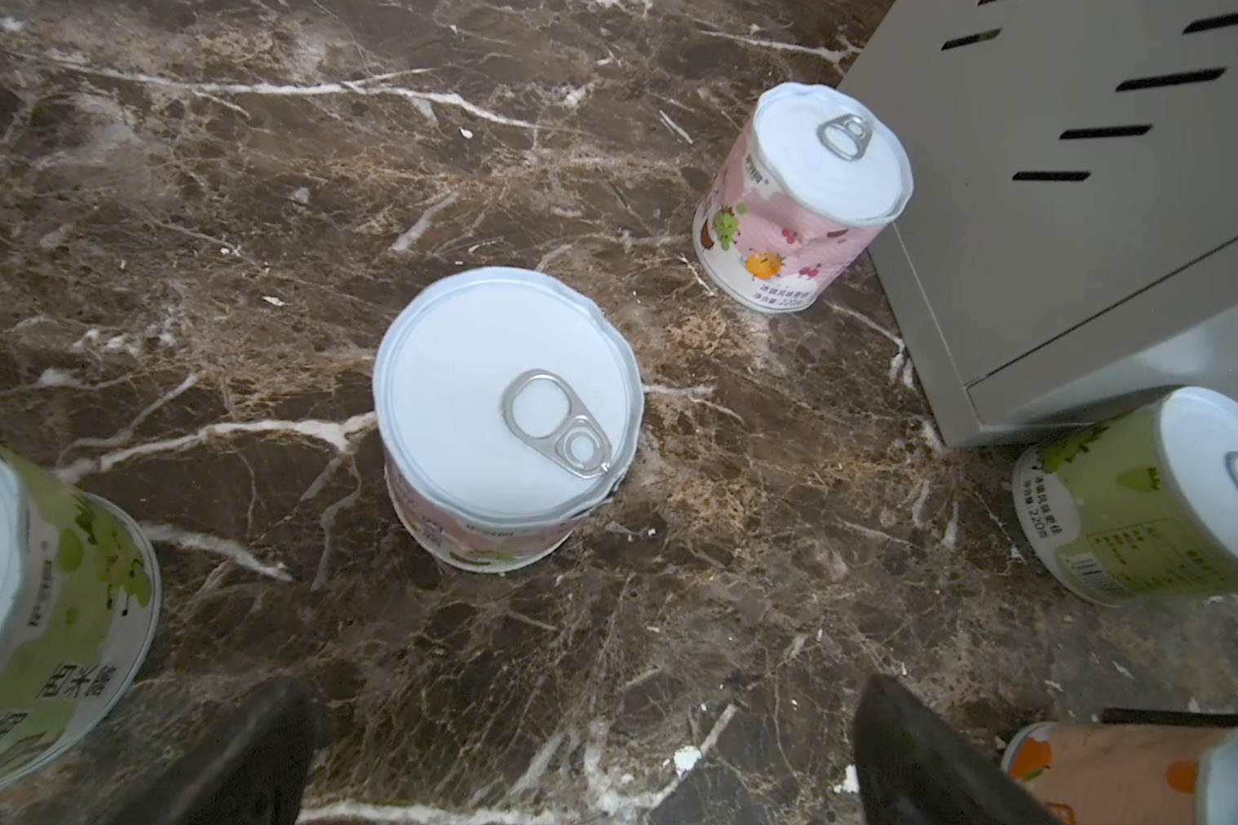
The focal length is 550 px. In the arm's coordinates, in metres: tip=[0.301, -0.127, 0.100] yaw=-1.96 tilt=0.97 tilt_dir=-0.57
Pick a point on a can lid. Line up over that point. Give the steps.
Can lid: at (508, 381)
Where the gripper would land: (502, 711)
Offset right in the picture ≈ -0.012 m
Offset up in the picture ≈ 0.076 m
Picture right, in the arm's axes = (cos(yaw), sin(yaw)) = (cos(-1.96), sin(-1.96)) = (-0.379, -0.925)
Picture up, in the arm's axes = (-sin(yaw), cos(yaw)) = (0.925, -0.379)
Move = offset right * picture right + offset up * picture up = -0.012 * (-0.379, -0.925) + 0.076 * (0.925, -0.379) = (0.075, -0.018) m
Target = tip + move = (0.301, -0.127) + (0.075, -0.018) = (0.376, -0.145) m
Length of the move = sqrt(0.075^2 + (-0.018)^2) = 0.077 m
Lined up before moving (within 0.02 m)? 0.077 >= 0.02, so no
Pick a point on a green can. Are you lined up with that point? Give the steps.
Green can: at (1166, 503)
Where the gripper would land: (502, 711)
Offset right in the picture ≈ 0.236 m
Offset up in the picture ≈ 0.062 m
Picture right, in the arm's axes = (cos(yaw), sin(yaw)) = (cos(-1.96), sin(-1.96)) = (-0.379, -0.925)
Picture up, in the arm's axes = (-sin(yaw), cos(yaw)) = (0.925, -0.379)
Move = offset right * picture right + offset up * picture up = 0.236 * (-0.379, -0.925) + 0.062 * (0.925, -0.379) = (-0.032, -0.242) m
Target = tip + move = (0.301, -0.127) + (-0.032, -0.242) = (0.269, -0.369) m
Length of the move = sqrt((-0.032)^2 + (-0.242)^2) = 0.244 m
Lined up (within 0.02 m)? 0.244 >= 0.02, so no
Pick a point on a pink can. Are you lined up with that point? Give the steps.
Pink can: at (812, 183)
Where the gripper would land: (502, 711)
Offset right in the picture ≈ 0.106 m
Offset up in the picture ≈ 0.175 m
Picture right, in the arm's axes = (cos(yaw), sin(yaw)) = (cos(-1.96), sin(-1.96)) = (-0.379, -0.925)
Picture up, in the arm's axes = (-sin(yaw), cos(yaw)) = (0.925, -0.379)
Move = offset right * picture right + offset up * picture up = 0.106 * (-0.379, -0.925) + 0.175 * (0.925, -0.379) = (0.122, -0.164) m
Target = tip + move = (0.301, -0.127) + (0.122, -0.164) = (0.423, -0.291) m
Length of the move = sqrt(0.122^2 + (-0.164)^2) = 0.204 m
Lined up (within 0.02 m)? 0.204 >= 0.02, so no
